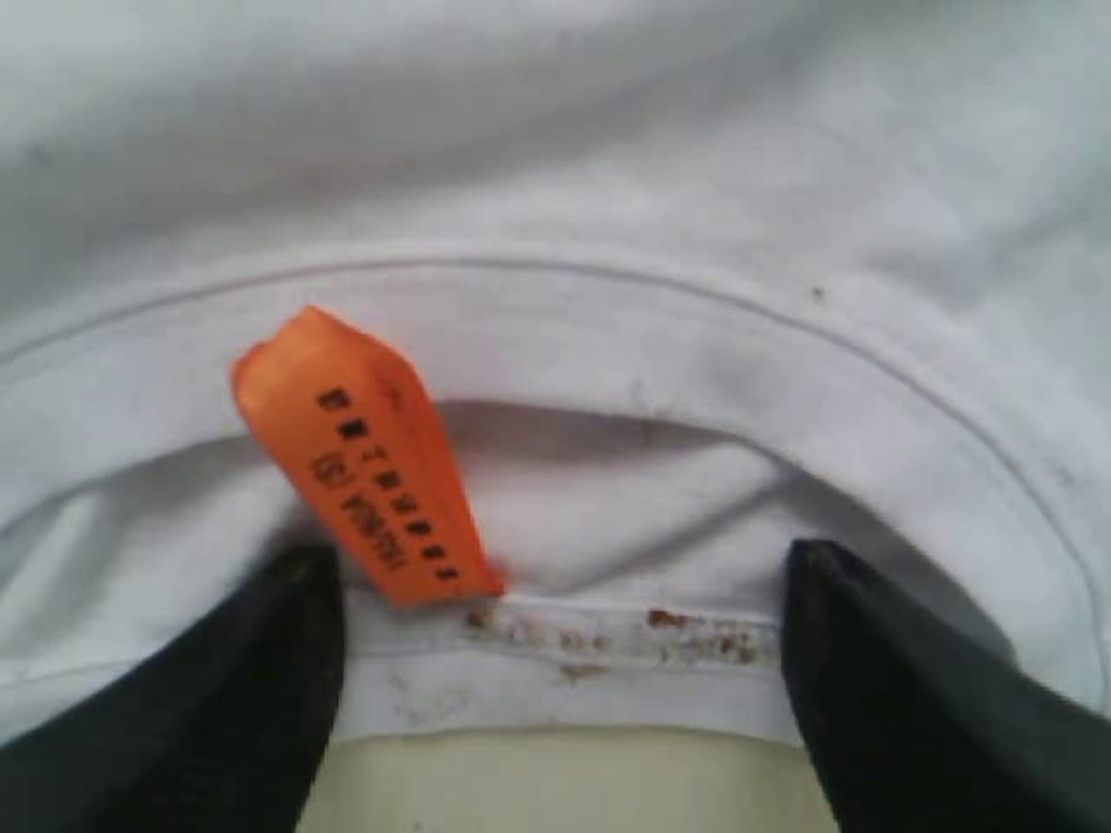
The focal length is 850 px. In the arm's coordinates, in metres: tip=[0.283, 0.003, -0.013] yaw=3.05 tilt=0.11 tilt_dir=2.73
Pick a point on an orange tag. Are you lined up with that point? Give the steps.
Orange tag: at (367, 462)
Where the gripper would land: (563, 605)
Gap right in the picture ≈ -0.024 m
Gap up in the picture ≈ 0.030 m
Picture right, in the arm's axes = (cos(yaw), sin(yaw)) = (cos(3.05), sin(3.05)) = (-0.996, 0.091)
Picture up, in the arm's axes = (-sin(yaw), cos(yaw)) = (-0.091, -0.996)
Move = gap right * picture right + gap up * picture up = -0.024 * (-0.996, 0.091) + 0.030 * (-0.091, -0.996) = (0.021, -0.032) m
Target = tip + move = (0.283, 0.003) + (0.021, -0.032) = (0.304, -0.029) m
Length of the move = sqrt(0.021^2 + (-0.032)^2) = 0.038 m
Lined up (within 0.02 m)? 0.038 >= 0.02, so no
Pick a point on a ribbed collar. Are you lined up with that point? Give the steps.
Ribbed collar: at (695, 347)
Where the gripper would land: (563, 605)
Gap right in the picture ≈ 0.015 m
Gap up in the picture ≈ 0.041 m
Picture right, in the arm's axes = (cos(yaw), sin(yaw)) = (cos(3.05), sin(3.05)) = (-0.996, 0.091)
Picture up, in the arm's axes = (-sin(yaw), cos(yaw)) = (-0.091, -0.996)
Move = gap right * picture right + gap up * picture up = 0.015 * (-0.996, 0.091) + 0.041 * (-0.091, -0.996) = (-0.019, -0.039) m
Target = tip + move = (0.283, 0.003) + (-0.019, -0.039) = (0.264, -0.036) m
Length of the move = sqrt((-0.019)^2 + (-0.039)^2) = 0.043 m
Lined up (within 0.02 m)? 0.043 >= 0.02, so no
